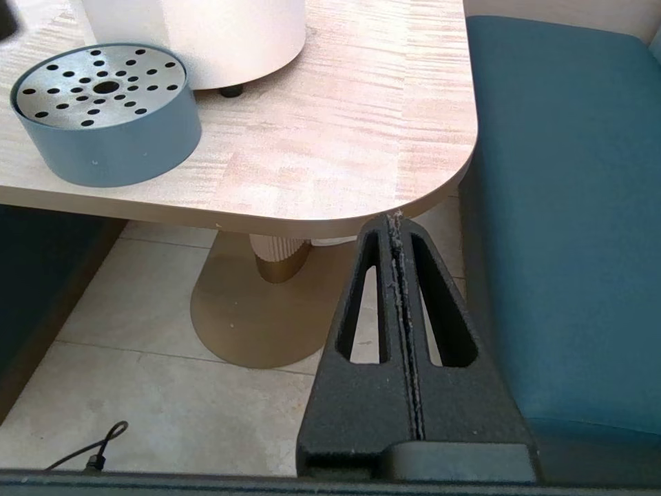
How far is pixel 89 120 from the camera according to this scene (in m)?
0.299

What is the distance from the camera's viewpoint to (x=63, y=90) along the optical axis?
32.3cm

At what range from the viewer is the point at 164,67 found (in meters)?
0.343

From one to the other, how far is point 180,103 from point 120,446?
0.793 metres

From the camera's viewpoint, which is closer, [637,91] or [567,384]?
[567,384]

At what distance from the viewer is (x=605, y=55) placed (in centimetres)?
107.3

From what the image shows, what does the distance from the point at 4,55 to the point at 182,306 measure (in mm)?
690

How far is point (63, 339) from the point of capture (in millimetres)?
1022

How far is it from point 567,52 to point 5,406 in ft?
4.922

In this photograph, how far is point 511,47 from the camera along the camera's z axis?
1.112 m

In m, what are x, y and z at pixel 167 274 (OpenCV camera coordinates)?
(-0.411, 0.068, 1.135)

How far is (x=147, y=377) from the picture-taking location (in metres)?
0.961

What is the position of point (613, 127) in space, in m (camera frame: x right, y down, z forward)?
(0.584, -0.249, 0.884)

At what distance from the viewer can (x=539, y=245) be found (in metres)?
0.679

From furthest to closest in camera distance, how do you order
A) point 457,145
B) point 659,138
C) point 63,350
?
point 63,350
point 659,138
point 457,145

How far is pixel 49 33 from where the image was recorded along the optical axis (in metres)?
0.509

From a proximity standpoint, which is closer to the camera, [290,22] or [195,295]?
[290,22]

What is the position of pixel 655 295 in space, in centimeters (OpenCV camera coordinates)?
(46.6, 6.9, 61.2)

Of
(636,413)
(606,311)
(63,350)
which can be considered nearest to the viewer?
(636,413)

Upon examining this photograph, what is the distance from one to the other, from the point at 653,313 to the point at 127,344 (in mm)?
1006

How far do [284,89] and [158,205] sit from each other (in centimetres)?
17.3

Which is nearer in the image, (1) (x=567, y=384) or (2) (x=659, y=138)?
(1) (x=567, y=384)

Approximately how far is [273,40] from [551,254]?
0.512 metres
